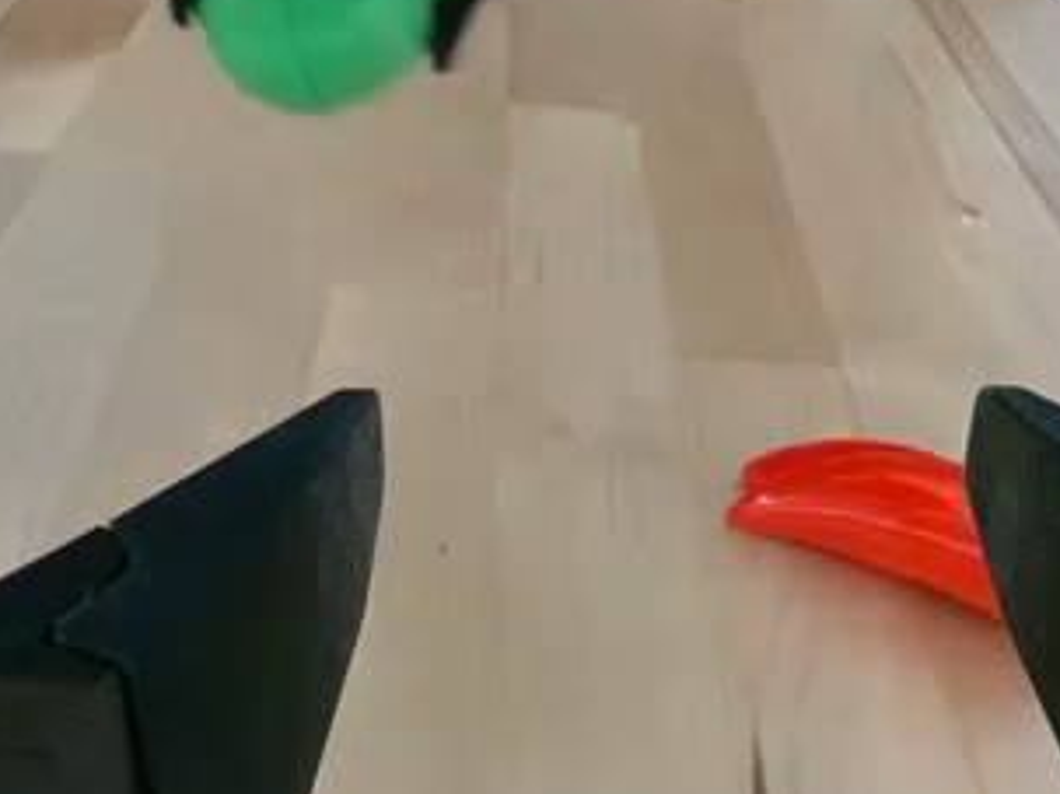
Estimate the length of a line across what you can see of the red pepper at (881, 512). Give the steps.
Physical size ≈ 2.7 cm
Edges: (865, 561), (905, 446)
Size in the image = √((905 - 865)² + (561 - 446)²) = 122 px
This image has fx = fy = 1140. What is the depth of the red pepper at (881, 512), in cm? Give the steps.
Distance = focal length · physical size / size in the image = 1140 · 2.7 / 122 = 25.2 cm
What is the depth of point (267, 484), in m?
0.086
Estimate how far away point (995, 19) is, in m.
0.520
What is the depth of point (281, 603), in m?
0.084
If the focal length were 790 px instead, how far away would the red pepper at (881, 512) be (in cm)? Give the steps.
Distance = focal length · physical size / size in the image = 790 · 2.7 / 122 = 17.5 cm
